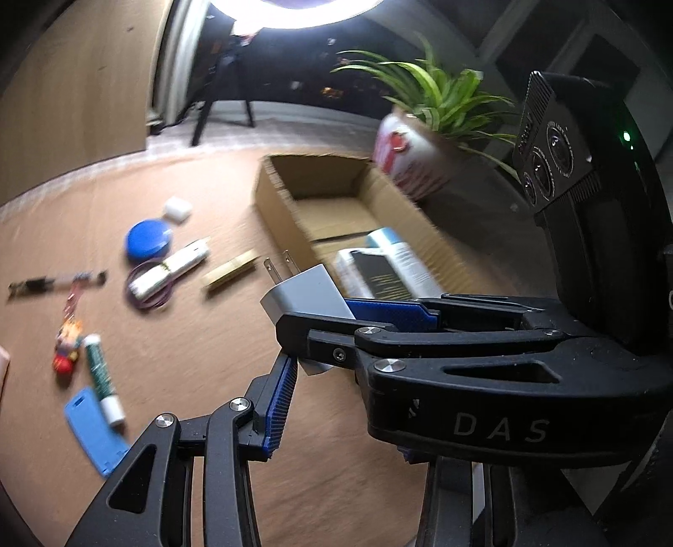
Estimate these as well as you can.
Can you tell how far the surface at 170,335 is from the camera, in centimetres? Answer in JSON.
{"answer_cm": 17.7}
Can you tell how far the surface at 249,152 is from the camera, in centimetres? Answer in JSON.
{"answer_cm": 35.6}
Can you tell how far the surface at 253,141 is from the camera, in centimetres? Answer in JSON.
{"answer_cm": 38.8}
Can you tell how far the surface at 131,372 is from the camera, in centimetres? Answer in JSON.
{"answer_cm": 14.6}
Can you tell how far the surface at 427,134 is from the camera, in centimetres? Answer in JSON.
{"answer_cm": 31.3}
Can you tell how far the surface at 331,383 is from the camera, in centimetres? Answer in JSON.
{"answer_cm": 21.3}
